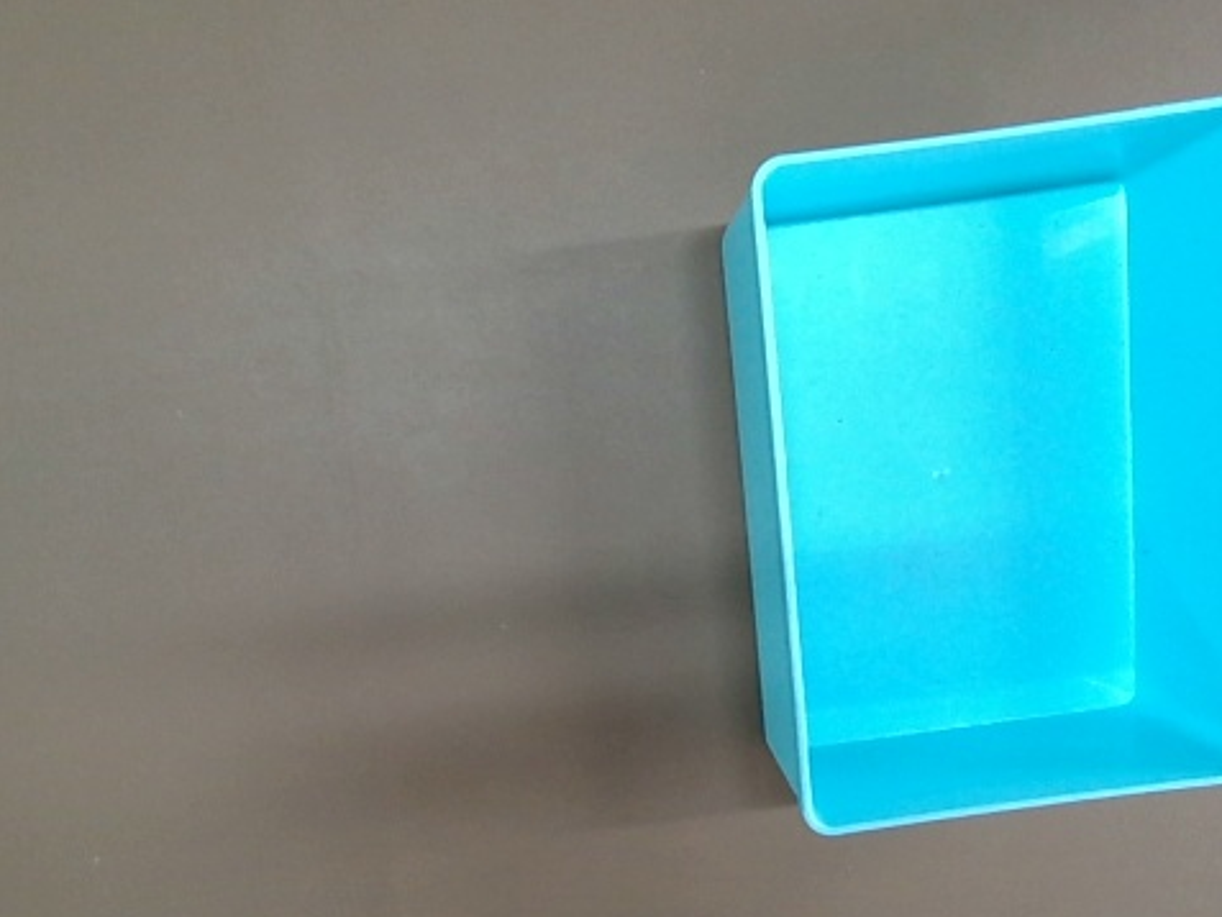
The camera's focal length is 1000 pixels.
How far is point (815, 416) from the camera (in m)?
0.557
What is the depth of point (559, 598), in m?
0.566
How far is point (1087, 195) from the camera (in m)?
0.543
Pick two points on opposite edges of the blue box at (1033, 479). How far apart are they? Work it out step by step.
True size: about 32.5 cm
Endpoints: (1003, 131), (1062, 799)
Size in pixels = sqrt((1062 - 1003)^2 + (799 - 131)^2) = 671 px
